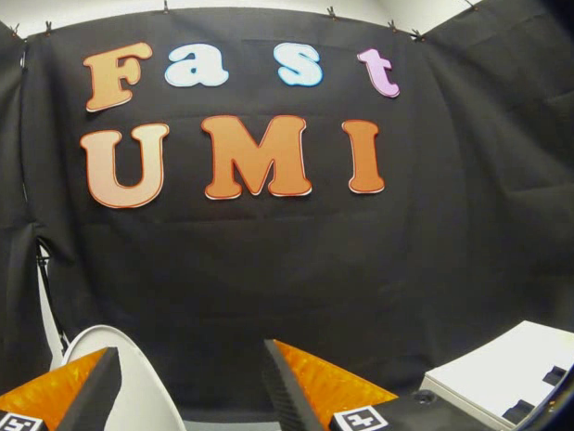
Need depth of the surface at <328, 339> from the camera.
41.6 inches
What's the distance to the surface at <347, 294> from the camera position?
42.1 inches
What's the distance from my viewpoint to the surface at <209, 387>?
39.1 inches
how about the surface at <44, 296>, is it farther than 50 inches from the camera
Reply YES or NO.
NO
